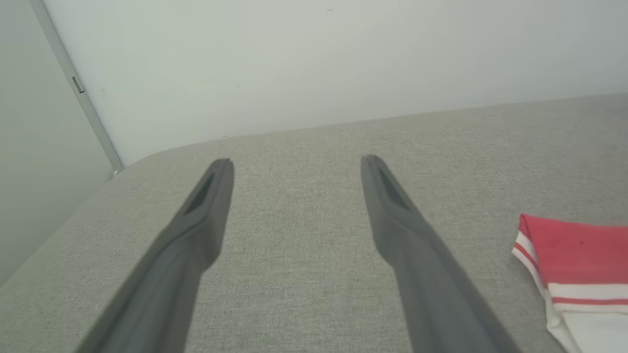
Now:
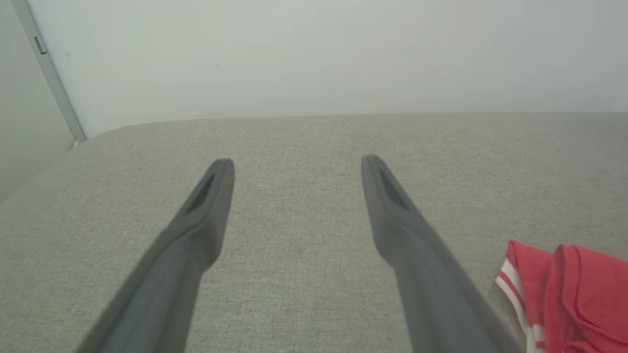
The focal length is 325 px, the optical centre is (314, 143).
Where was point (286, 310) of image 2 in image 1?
[323, 293]
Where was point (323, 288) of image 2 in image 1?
[355, 272]
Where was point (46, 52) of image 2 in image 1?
[84, 91]
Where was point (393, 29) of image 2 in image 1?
[400, 36]
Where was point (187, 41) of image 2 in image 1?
[209, 68]
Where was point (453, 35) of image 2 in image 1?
[459, 36]
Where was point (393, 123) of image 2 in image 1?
[408, 124]
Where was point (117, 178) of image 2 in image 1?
[161, 196]
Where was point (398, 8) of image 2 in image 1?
[403, 17]
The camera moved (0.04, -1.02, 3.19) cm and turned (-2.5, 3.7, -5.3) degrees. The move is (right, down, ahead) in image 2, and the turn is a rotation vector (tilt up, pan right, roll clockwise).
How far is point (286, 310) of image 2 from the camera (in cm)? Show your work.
Same point in image 1: (323, 293)
Lens distortion: small
Without the rotation = (323, 293) rotated by (2.5, -3.7, 5.3) degrees = (289, 276)
Disparity in y = 276 - 310 = -34 px
Pixels from centre = 276 - 143 = 133 px
Depth = (focal length · move down - pixels from centre · move ahead) / disparity = (325 · (-1.02) - 133 · 3.19) / (-34) = (-331.5 - 424.27) / (-34) = -755.77 / (-34) = 22.2 cm
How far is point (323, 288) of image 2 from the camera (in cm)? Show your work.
Same point in image 1: (355, 272)
Lens distortion: small
Without the rotation = (355, 272) rotated by (2.5, -3.7, 5.3) degrees = (322, 257)
Disparity in y = 257 - 288 = -31 px
Pixels from centre = 257 - 143 = 114 px
Depth = (focal length · move down - pixels from centre · move ahead) / disparity = (325 · (-1.02) - 114 · 3.19) / (-31) = (-331.5 - 363.66) / (-31) = -695.16 / (-31) = 22.4 cm
